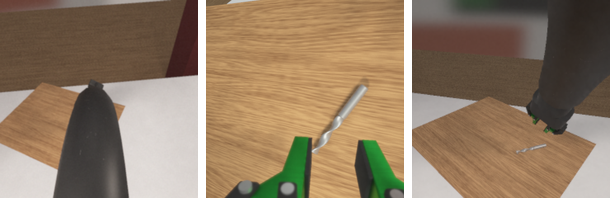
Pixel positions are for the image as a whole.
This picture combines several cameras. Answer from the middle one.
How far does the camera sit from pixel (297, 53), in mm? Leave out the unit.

243

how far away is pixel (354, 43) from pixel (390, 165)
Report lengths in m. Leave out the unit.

0.136

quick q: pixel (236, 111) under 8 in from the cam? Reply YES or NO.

NO

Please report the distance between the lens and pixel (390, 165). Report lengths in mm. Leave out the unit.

179

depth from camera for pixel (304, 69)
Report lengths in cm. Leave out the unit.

23.5

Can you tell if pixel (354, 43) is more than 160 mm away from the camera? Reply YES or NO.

YES

